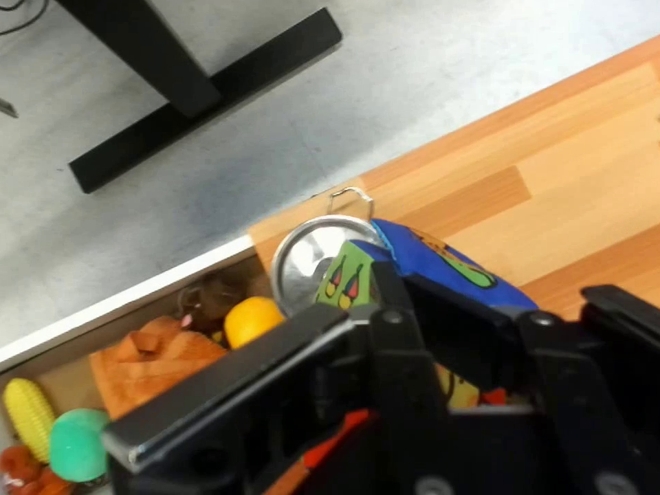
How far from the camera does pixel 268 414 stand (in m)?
0.099

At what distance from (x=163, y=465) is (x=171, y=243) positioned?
3.272 feet

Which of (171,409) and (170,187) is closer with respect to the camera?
(171,409)

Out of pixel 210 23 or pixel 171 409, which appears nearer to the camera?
pixel 171 409

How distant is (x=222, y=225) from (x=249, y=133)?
19.6 cm

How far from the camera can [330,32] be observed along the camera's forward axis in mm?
996

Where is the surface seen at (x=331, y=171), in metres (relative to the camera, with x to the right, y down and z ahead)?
(0.003, -0.150, 0.996)

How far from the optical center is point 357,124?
99.3 centimetres

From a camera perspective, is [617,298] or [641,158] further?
[641,158]

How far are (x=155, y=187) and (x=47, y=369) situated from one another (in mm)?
575

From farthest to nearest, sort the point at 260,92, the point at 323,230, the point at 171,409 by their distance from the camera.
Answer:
the point at 260,92
the point at 323,230
the point at 171,409

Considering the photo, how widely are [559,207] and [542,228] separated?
0.022 metres

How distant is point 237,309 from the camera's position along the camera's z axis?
1.561 ft

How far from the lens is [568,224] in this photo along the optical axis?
0.427 m

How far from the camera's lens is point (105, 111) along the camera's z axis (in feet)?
3.481

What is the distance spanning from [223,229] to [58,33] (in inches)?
22.21

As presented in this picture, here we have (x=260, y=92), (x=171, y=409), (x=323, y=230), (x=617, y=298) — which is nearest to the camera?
(x=171, y=409)

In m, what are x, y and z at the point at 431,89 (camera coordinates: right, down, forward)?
(0.196, -0.307, 0.978)

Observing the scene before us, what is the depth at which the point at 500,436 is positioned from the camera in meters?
0.088

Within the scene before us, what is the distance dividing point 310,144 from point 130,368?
65.9 centimetres

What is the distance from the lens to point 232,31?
3.408 feet

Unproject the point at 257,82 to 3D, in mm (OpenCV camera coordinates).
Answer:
(-145, -330, 1006)

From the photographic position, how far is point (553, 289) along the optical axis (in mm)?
427
